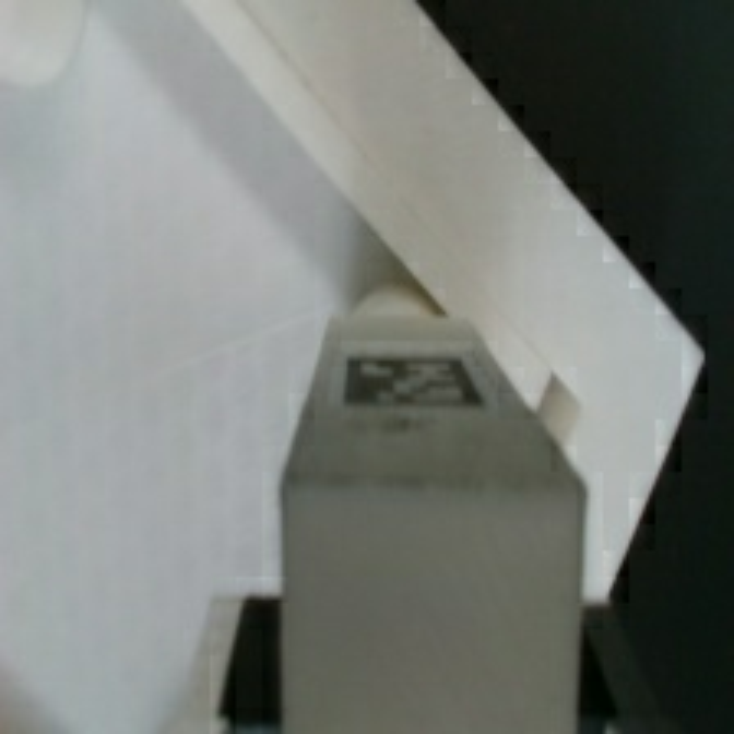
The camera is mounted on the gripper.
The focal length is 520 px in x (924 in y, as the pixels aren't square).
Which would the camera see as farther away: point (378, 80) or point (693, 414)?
Point (693, 414)
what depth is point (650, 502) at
Approx. 145 millimeters
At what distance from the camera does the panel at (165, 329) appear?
Approx. 142 millimeters
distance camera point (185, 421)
Approx. 144 millimeters
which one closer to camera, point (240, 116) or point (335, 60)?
Point (335, 60)
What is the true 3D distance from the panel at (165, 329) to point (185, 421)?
Approx. 15 millimeters
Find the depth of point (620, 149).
Approx. 135 millimeters
